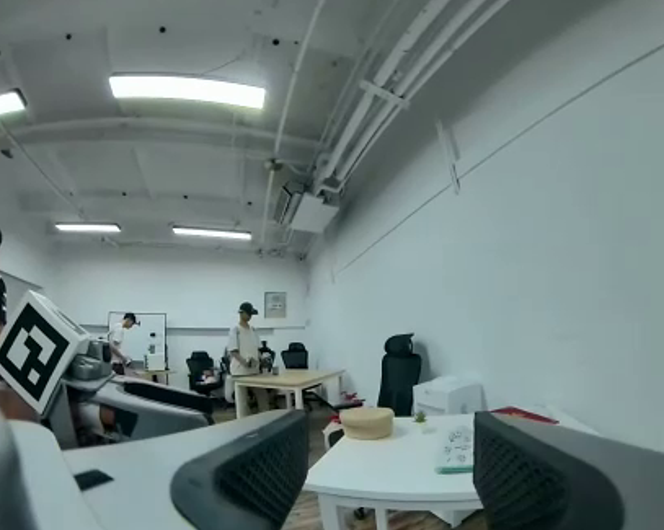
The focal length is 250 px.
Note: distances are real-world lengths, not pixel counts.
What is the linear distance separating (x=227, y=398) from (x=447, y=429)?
326.0 cm

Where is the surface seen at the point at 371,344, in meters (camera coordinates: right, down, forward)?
(0.407, 0.867, 2.556)

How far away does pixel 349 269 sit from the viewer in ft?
10.742

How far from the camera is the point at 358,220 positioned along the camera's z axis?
3114mm

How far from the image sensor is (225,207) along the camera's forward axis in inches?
168.84

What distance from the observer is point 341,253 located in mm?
3621

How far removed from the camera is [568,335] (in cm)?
72.5

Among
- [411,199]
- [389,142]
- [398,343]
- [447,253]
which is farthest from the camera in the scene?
[389,142]

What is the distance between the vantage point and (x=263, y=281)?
549.0 cm

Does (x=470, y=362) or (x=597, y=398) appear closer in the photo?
(x=597, y=398)

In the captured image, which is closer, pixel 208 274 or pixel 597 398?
pixel 597 398

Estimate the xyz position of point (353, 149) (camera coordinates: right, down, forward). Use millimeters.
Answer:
(161, -1042, 2148)

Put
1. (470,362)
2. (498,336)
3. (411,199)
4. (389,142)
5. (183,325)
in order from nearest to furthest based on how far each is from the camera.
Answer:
(498,336) → (470,362) → (411,199) → (389,142) → (183,325)

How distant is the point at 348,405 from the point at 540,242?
1.762 meters

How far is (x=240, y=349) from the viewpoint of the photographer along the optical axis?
3226 mm

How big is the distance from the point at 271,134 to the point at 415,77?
1.855 meters

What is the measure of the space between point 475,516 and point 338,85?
144.41 inches

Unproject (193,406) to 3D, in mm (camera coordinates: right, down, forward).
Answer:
(-140, 131, 210)

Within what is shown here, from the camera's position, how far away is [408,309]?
1941mm

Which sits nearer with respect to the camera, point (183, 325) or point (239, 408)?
point (239, 408)

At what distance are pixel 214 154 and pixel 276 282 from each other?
3.095 metres

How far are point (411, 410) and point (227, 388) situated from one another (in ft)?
8.884

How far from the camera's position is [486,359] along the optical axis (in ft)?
3.741
